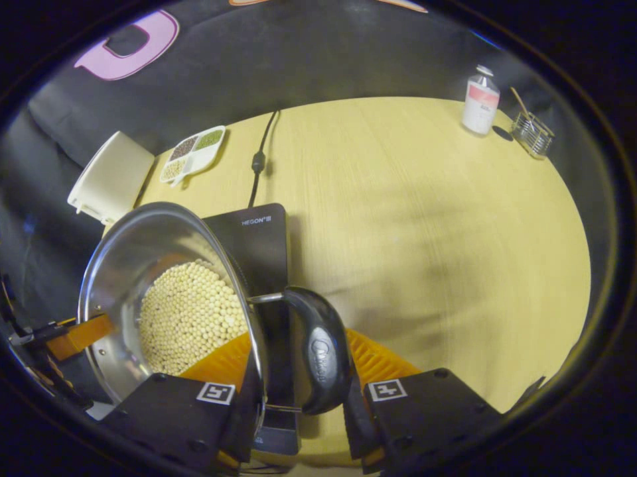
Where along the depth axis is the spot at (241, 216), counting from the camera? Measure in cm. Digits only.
22.3
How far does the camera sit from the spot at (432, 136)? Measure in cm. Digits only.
29.4
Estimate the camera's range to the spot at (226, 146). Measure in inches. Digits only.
14.7
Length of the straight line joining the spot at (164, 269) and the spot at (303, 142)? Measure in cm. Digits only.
30.9
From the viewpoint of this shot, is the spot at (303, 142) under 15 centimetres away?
Nope
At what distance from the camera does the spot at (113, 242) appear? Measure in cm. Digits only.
15.1
